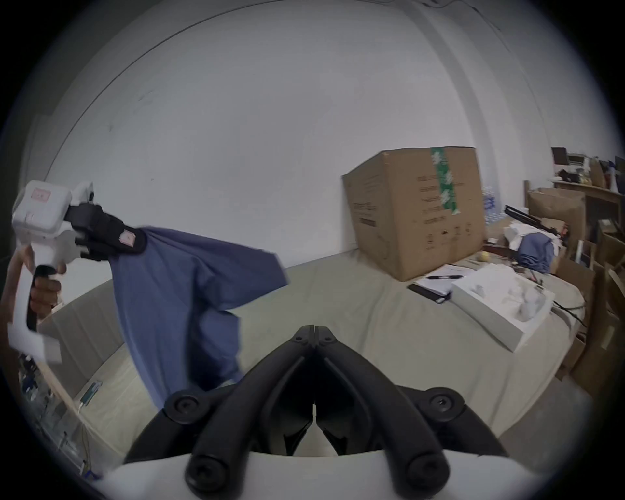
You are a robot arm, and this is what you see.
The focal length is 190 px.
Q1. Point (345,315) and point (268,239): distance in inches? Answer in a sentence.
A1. The Euclidean distance from point (345,315) to point (268,239) measures 31.5 inches.

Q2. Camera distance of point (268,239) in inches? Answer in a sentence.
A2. Point (268,239) lies at roughly 47.1 inches from the camera.

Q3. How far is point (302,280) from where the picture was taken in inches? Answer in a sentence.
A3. In camera coordinates, point (302,280) has a depth of 37.4 inches.

